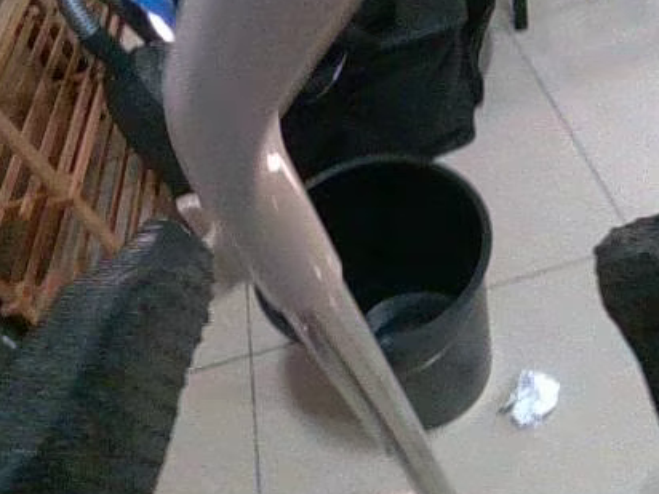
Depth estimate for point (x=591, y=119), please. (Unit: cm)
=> 99.8cm.
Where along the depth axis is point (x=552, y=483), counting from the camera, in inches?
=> 28.6in.
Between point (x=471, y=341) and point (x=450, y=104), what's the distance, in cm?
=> 43.6cm.
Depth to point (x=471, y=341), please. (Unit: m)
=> 0.688m.
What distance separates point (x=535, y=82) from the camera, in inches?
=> 42.6in.
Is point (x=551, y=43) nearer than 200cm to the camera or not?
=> Yes.
